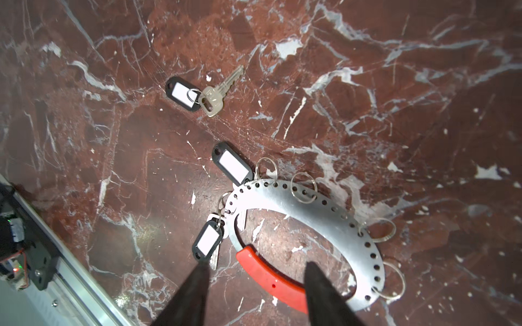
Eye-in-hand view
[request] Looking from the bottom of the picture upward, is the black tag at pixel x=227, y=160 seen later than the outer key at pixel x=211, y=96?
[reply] No
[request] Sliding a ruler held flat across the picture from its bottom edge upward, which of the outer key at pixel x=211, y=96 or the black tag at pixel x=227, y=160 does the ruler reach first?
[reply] The black tag
